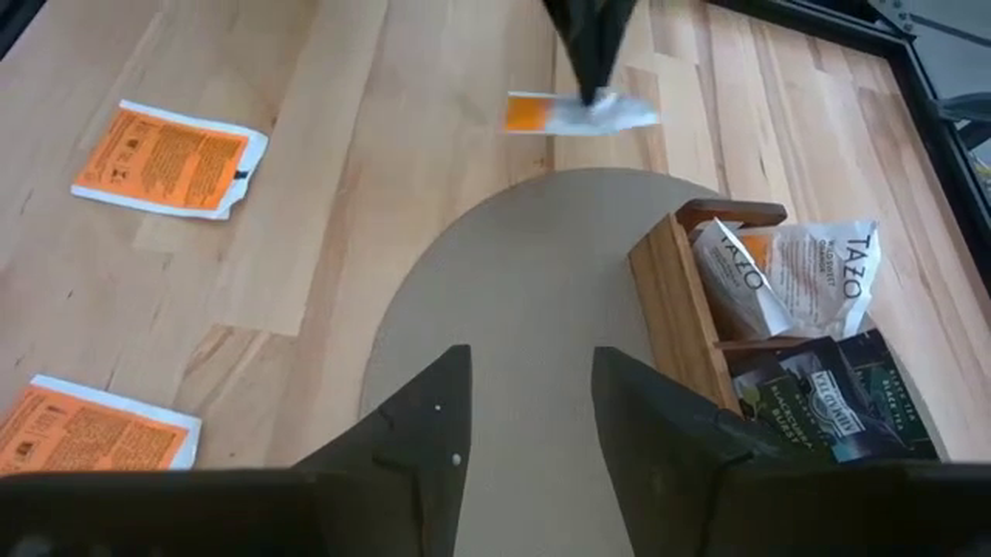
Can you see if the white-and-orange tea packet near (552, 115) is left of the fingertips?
No.
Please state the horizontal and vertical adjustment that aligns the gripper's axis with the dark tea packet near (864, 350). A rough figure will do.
Right by 18 cm, then down by 6 cm.
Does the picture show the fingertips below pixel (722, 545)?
No.
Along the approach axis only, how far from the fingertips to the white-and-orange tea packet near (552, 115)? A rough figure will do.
18 cm.
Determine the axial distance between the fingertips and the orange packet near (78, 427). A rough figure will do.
8 cm.
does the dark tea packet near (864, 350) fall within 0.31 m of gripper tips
Yes.
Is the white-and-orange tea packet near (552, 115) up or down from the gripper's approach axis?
Up.
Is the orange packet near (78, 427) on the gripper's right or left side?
Left.
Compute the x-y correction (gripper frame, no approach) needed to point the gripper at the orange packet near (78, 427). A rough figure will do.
Left by 19 cm, then down by 8 cm.
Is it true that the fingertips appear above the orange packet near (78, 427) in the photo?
Yes.
